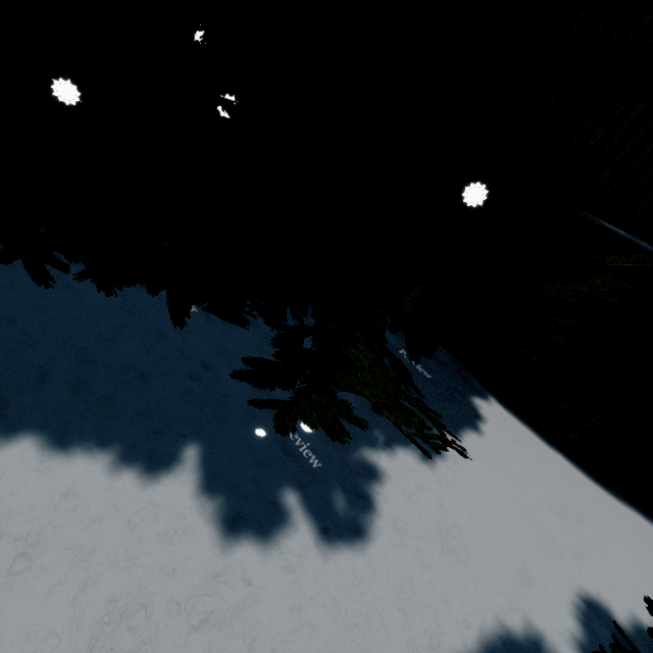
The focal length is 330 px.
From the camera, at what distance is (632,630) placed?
3.24 metres

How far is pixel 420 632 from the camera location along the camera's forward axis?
2.60 metres

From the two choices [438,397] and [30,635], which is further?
[438,397]

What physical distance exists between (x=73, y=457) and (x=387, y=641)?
284 centimetres

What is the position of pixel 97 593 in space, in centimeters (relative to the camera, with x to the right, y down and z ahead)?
(-149, 174, 213)

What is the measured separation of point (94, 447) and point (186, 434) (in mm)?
716

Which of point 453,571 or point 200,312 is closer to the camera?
point 453,571

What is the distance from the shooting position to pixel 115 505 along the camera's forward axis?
2.51 m

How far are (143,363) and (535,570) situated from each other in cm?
460

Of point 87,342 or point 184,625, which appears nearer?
point 184,625

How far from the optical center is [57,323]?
3.48 m

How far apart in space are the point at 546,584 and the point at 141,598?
3.70 metres

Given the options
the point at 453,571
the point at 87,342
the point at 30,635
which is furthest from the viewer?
the point at 87,342

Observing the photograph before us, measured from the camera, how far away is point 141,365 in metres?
3.47

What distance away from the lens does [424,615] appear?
270 cm

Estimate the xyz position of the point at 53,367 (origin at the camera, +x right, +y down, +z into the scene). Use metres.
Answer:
(-2.61, 0.40, 3.12)

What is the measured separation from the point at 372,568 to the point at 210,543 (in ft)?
4.55

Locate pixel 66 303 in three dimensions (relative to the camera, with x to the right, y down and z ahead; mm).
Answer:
(-2965, -262, 3729)

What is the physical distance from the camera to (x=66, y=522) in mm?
2330

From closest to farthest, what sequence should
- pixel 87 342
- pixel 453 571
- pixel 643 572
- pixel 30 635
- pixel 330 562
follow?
1. pixel 30 635
2. pixel 330 562
3. pixel 453 571
4. pixel 87 342
5. pixel 643 572

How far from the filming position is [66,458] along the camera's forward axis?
8.59ft

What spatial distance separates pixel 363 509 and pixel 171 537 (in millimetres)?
1694

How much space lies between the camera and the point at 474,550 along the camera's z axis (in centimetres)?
327
